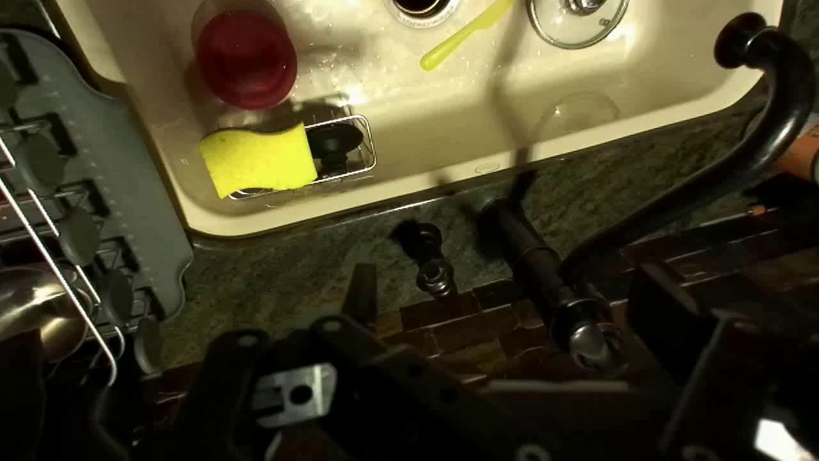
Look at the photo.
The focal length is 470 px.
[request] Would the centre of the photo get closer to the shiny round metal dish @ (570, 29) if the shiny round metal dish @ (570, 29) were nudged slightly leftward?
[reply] yes
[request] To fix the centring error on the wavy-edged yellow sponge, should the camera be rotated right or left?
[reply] left
